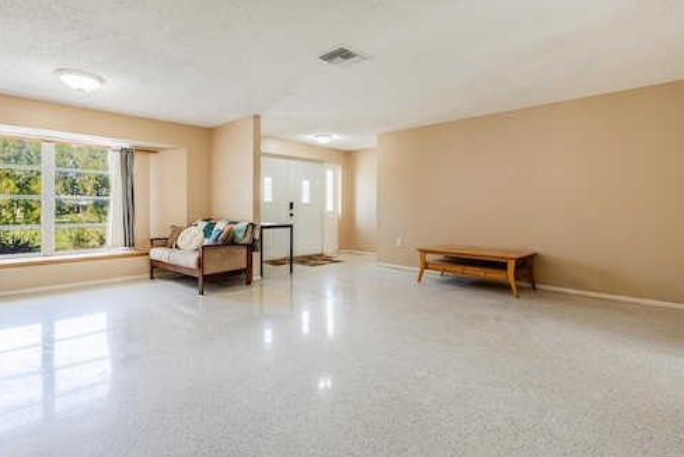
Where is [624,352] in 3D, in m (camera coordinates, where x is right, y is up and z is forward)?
(2.01, -0.87, 2.60)

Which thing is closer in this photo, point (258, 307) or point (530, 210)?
point (258, 307)

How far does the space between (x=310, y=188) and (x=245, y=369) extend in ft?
18.0

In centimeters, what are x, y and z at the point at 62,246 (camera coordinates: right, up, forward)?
(-387, -22, 493)

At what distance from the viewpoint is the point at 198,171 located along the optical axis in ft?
18.3

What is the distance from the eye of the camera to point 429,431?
67.6 inches

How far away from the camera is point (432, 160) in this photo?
555 centimetres

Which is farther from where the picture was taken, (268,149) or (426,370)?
(268,149)

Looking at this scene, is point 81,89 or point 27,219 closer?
point 81,89

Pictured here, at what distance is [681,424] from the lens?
177 centimetres

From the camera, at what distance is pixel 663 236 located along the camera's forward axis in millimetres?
3704

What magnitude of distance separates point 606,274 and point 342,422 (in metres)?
3.79

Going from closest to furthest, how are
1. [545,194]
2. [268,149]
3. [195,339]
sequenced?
[195,339] → [545,194] → [268,149]

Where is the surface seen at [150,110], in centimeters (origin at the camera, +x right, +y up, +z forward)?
(-253, 158, 460)

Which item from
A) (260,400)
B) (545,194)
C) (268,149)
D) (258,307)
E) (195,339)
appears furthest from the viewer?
(268,149)

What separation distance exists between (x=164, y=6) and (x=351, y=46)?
134cm

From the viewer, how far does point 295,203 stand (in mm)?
7231

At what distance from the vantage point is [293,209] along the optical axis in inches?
284

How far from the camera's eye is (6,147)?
4421 mm

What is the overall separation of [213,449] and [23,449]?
32.3 inches

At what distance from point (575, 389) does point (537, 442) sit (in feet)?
2.15

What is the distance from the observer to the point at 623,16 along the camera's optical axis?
233cm

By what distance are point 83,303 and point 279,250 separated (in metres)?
3.57
